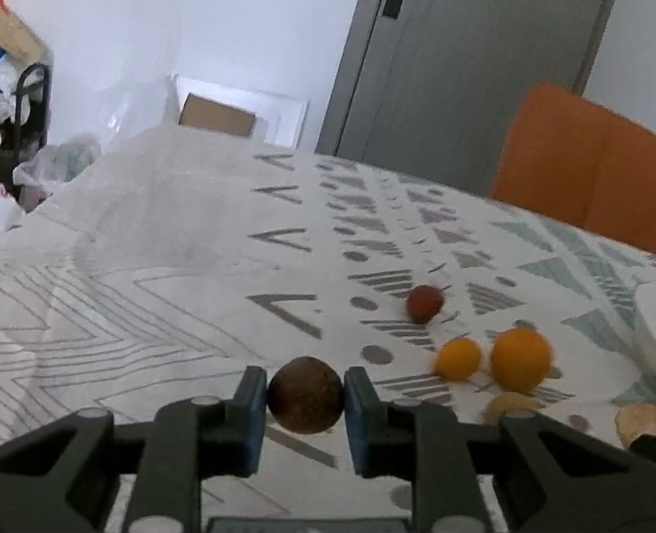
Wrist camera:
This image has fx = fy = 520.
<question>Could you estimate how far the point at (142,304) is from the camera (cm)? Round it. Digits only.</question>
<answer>26</answer>
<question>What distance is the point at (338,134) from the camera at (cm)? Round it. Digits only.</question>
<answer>175</answer>
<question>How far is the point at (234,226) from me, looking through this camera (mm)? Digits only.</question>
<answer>365</answer>
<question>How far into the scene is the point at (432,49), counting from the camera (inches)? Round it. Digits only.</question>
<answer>63</answer>
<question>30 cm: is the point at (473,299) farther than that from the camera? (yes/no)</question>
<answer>yes</answer>
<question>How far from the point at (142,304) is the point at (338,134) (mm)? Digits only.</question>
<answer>1566</answer>
